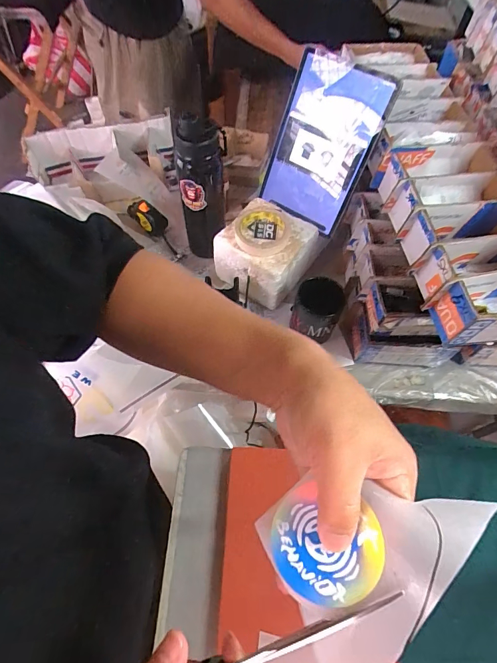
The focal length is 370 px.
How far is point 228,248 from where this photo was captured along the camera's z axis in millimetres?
648

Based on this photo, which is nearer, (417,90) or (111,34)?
(417,90)

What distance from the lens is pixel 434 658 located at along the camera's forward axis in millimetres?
358

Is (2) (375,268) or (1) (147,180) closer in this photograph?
(2) (375,268)

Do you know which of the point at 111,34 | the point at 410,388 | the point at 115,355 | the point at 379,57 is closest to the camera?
the point at 115,355

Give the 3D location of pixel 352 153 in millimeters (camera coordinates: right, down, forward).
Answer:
(180, -309, 644)

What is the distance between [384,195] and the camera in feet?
2.04

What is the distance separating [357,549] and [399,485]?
42 millimetres

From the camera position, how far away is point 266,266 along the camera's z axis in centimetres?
62.2

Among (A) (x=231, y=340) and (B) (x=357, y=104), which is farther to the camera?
(B) (x=357, y=104)

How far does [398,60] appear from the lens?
0.74 meters

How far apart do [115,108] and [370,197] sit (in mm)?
1076

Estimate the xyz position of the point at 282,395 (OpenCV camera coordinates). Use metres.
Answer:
(0.023, 0.043, 0.251)

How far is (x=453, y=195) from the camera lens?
58.7cm

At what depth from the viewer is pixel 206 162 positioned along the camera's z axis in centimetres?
58.1

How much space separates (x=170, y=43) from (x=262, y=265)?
995 millimetres

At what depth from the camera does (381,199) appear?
651mm

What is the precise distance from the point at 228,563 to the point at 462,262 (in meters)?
0.51

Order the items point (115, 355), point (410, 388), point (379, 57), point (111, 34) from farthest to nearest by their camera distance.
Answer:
point (111, 34), point (379, 57), point (410, 388), point (115, 355)

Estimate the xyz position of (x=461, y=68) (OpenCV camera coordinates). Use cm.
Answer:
(42.4, -52.3, 74.0)

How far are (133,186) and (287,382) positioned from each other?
0.66 metres

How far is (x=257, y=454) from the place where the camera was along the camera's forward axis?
443 mm

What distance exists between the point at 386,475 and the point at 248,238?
0.51 meters
